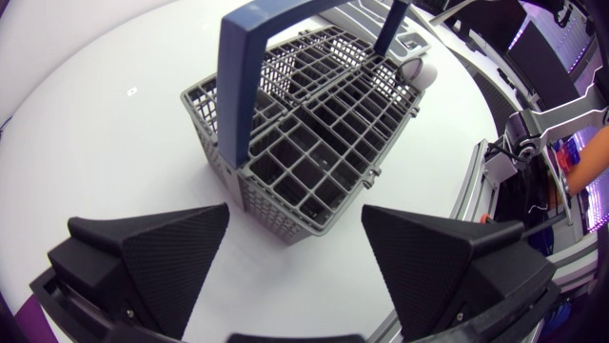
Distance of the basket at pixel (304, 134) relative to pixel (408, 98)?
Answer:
5.2 inches.
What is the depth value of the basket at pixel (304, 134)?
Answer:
5.9 inches.
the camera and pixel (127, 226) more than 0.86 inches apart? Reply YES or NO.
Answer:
YES.
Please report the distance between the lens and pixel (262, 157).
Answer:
5.3 inches.
